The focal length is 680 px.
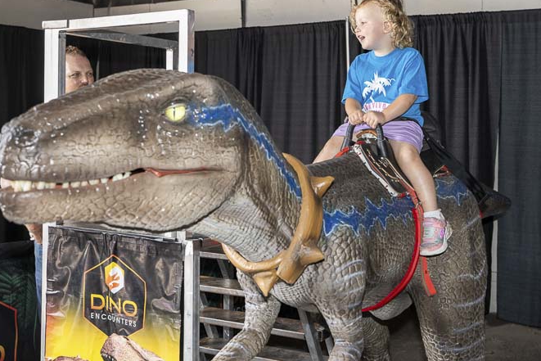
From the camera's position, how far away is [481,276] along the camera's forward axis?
1.84 meters

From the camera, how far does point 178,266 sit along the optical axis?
2695mm

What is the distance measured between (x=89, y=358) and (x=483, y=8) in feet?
14.5

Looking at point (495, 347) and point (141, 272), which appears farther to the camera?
point (495, 347)

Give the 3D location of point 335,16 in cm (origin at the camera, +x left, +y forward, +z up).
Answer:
(-61, 642, 154)

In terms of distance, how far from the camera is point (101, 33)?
9.10 feet

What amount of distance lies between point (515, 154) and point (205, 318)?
320 centimetres

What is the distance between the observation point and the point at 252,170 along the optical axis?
1217 millimetres

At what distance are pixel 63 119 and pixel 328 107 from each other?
532 cm

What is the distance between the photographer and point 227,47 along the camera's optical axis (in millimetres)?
6760

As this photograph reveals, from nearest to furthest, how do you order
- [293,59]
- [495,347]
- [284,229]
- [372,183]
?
[284,229], [372,183], [495,347], [293,59]

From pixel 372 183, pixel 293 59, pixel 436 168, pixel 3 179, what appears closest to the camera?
pixel 3 179

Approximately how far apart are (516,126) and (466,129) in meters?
0.38

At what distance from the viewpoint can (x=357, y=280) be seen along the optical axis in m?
1.41

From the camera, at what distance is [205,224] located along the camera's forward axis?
120 cm

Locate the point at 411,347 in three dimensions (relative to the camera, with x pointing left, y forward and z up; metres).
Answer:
(-1.00, 4.91, -1.19)

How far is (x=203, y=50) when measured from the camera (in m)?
6.89

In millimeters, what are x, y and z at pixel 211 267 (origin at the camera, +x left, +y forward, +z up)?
(395, 4588, -581)

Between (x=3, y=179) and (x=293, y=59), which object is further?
(x=293, y=59)

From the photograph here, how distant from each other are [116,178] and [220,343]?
8.62 feet

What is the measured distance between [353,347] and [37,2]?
22.2 feet

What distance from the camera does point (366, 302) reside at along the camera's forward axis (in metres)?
1.69

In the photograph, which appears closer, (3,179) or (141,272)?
(3,179)
